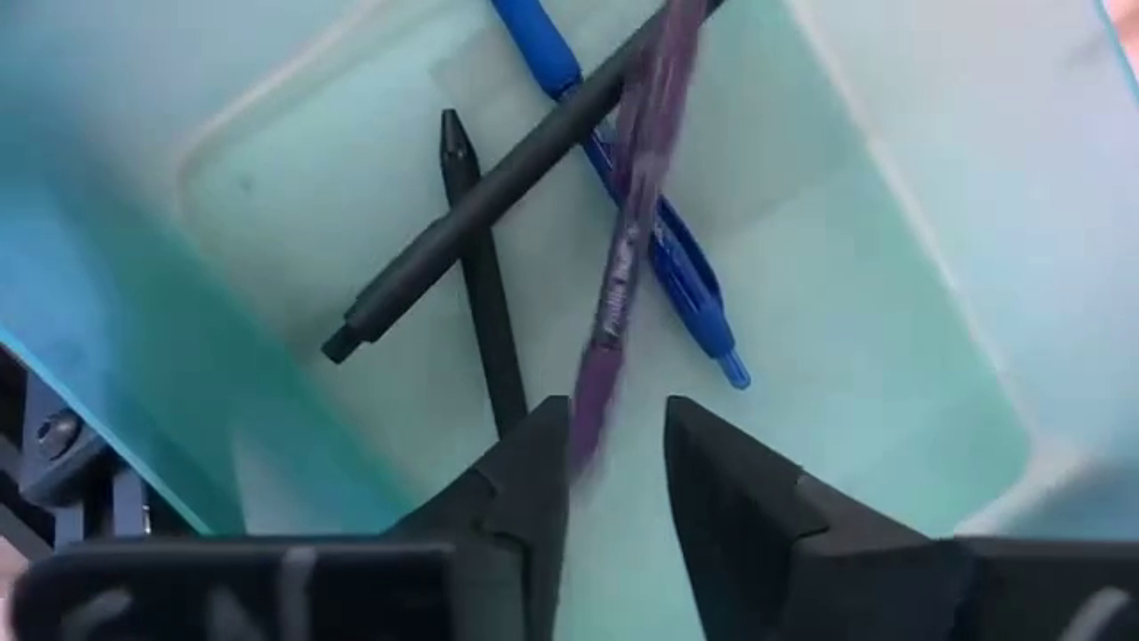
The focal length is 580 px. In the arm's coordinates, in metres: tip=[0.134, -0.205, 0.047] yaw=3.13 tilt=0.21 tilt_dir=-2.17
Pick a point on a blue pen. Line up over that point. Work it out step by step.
Blue pen: at (682, 267)
Going straight down, the gripper lands at: (584, 353)
Gap right in the picture: about 0.027 m
Gap up in the picture: about 0.025 m
Picture right, in the arm's axes = (cos(yaw), sin(yaw)) = (cos(3.13), sin(3.13)) = (-1.000, 0.012)
Picture up, in the arm's axes = (-sin(yaw), cos(yaw)) = (-0.012, -1.000)
Move = gap right * picture right + gap up * picture up = 0.027 * (-1.000, 0.012) + 0.025 * (-0.012, -1.000) = (-0.027, -0.025) m
New position = tip + move = (0.134, -0.205) + (-0.027, -0.025) = (0.107, -0.230) m
Length of the move = sqrt((-0.027)^2 + (-0.025)^2) = 0.037 m
Lined up already (within 0.02 m)? 0.037 >= 0.02, so no
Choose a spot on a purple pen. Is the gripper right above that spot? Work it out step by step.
Purple pen: at (650, 114)
Going straight down, the gripper lands at: (584, 353)
Gap right in the picture: about 0.012 m
Gap up in the picture: about 0.063 m
Picture right, in the arm's axes = (cos(yaw), sin(yaw)) = (cos(3.13), sin(3.13)) = (-1.000, 0.012)
Picture up, in the arm's axes = (-sin(yaw), cos(yaw)) = (-0.012, -1.000)
Move = gap right * picture right + gap up * picture up = 0.012 * (-1.000, 0.012) + 0.063 * (-0.012, -1.000) = (-0.013, -0.063) m
New position = tip + move = (0.134, -0.205) + (-0.013, -0.063) = (0.121, -0.268) m
Length of the move = sqrt((-0.013)^2 + (-0.063)^2) = 0.064 m
Lined up (within 0.02 m)? 0.064 >= 0.02, so no
